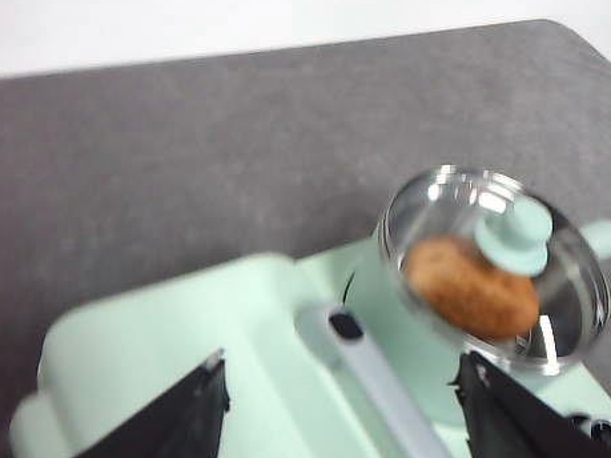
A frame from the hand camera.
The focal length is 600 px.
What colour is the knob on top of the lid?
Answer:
Pale mint green
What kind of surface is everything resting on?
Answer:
Everything is on a dark grey surface that looks like a tabletop.
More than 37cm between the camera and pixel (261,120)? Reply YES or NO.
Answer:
YES
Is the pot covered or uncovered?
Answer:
The pot is covered with a clear lid.
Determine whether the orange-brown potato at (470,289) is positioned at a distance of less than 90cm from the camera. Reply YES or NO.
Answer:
YES
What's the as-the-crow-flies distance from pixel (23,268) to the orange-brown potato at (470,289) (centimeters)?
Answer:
32cm
